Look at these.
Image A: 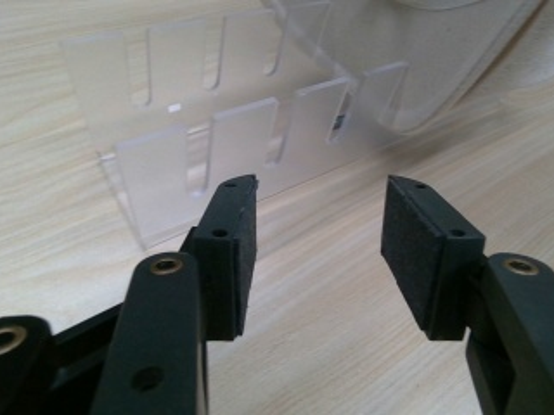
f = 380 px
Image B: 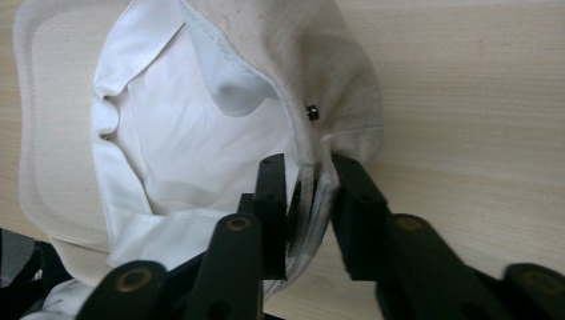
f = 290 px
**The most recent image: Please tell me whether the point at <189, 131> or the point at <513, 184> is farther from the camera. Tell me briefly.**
The point at <189, 131> is deeper.

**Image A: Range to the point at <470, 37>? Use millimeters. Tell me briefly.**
Approximately 139 millimeters.

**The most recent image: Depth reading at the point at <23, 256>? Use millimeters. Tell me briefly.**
Depth: 1155 millimeters.

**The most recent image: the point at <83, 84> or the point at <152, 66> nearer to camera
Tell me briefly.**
The point at <152, 66> is nearer the lens.

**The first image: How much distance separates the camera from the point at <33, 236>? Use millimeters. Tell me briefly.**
The camera is 178 millimeters from the point at <33, 236>.

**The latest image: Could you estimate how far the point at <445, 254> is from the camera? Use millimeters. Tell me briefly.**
I'd estimate 60 millimeters.

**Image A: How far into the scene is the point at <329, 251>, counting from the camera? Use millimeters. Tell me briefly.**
Estimated at 195 millimeters.

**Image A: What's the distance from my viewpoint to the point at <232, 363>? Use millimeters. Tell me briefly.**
It's about 155 millimeters away.

